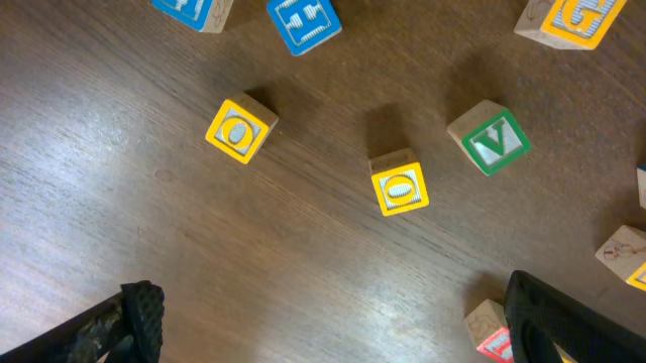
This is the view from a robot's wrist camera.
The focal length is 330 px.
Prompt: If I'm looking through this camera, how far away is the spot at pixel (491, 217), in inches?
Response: About 9.4 in.

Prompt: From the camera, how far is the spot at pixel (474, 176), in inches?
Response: About 9.0 in.

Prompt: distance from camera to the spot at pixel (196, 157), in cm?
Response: About 23.9 cm.

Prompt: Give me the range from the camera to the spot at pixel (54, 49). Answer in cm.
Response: About 21.6 cm.

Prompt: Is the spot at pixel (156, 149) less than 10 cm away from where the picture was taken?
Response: No.

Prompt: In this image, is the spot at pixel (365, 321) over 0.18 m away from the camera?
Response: Yes.

